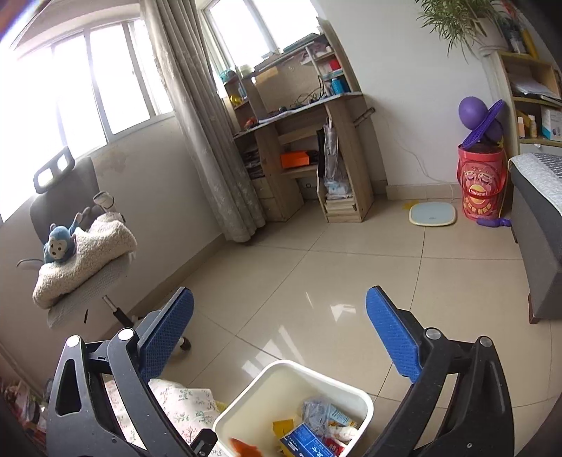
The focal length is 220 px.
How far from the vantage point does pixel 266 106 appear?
5.161 feet

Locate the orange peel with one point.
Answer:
(246, 448)

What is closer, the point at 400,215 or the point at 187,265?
the point at 400,215

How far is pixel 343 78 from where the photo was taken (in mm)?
1033

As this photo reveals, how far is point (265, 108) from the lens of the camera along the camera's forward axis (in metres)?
1.586

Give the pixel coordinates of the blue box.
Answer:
[305,441]

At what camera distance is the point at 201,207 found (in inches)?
59.43

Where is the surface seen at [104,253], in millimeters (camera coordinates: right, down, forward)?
(-575, 77, 529)

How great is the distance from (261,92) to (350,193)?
3.655 feet

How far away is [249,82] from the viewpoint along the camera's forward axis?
1.467 meters

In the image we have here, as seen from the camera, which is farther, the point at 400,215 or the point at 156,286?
the point at 156,286

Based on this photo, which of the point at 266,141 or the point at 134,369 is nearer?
the point at 134,369

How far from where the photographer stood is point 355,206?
1188 mm

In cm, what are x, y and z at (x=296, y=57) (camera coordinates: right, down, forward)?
(10.9, -118.9, 115.0)

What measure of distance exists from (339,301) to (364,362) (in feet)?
0.940

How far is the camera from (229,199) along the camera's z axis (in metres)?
1.342

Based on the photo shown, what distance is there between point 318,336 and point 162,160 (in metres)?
1.387

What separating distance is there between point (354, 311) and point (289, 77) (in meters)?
1.532

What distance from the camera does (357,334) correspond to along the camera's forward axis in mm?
624
